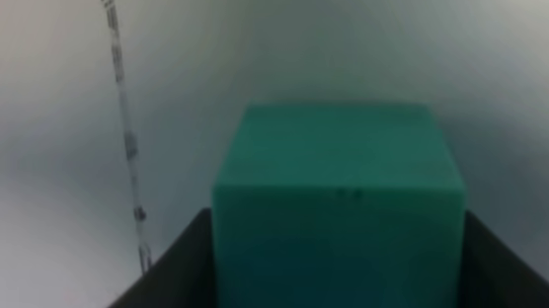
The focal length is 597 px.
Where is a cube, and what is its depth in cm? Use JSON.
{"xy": [338, 206], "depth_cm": 9.9}
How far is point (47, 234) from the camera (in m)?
0.164
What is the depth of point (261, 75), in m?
0.138
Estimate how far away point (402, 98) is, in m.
0.135
